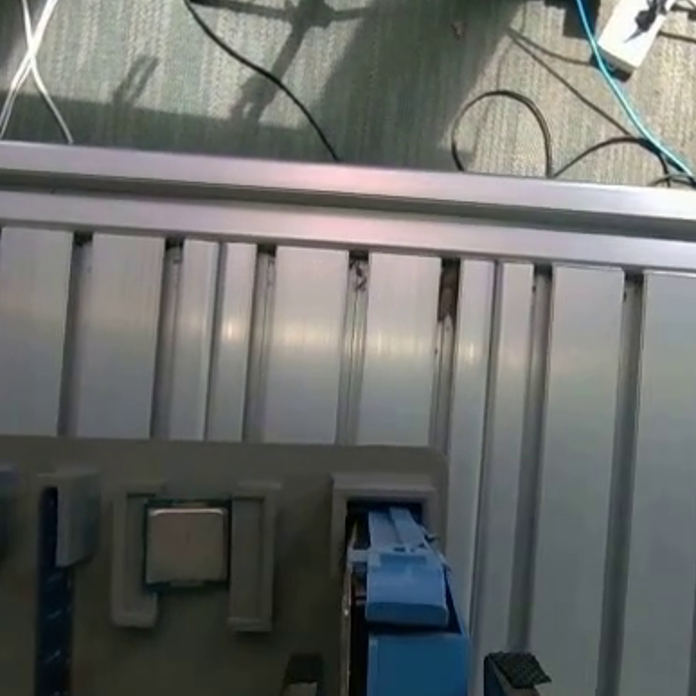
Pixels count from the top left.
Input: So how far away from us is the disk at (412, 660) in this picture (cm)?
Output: 14.5 centimetres
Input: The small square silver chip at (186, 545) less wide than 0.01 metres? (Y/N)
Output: N
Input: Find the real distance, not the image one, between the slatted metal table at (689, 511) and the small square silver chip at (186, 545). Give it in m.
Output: 0.214 metres
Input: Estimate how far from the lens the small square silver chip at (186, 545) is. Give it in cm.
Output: 28.6 centimetres
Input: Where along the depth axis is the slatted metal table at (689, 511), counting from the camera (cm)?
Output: 30.8 centimetres
